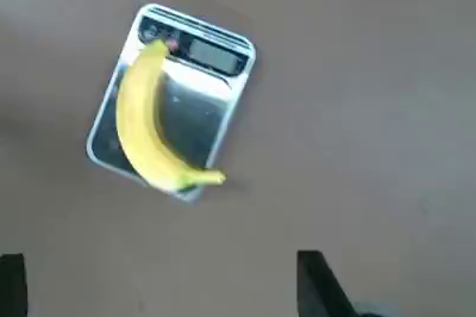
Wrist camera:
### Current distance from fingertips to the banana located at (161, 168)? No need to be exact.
35 cm.

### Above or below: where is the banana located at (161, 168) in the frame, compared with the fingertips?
Above.

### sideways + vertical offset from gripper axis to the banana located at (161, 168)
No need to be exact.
Left by 3 cm, down by 7 cm.

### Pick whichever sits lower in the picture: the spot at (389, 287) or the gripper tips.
The spot at (389, 287).

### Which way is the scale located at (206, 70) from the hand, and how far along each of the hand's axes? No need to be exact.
Right by 3 cm, up by 4 cm, forward by 39 cm.

